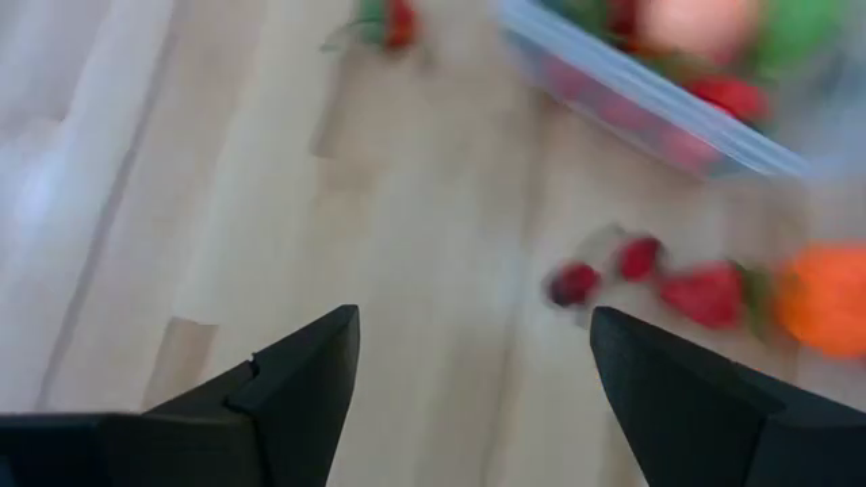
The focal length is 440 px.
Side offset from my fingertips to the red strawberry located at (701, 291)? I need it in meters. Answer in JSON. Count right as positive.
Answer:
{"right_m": 0.111}
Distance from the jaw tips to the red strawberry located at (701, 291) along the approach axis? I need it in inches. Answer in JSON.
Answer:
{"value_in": 3.3}
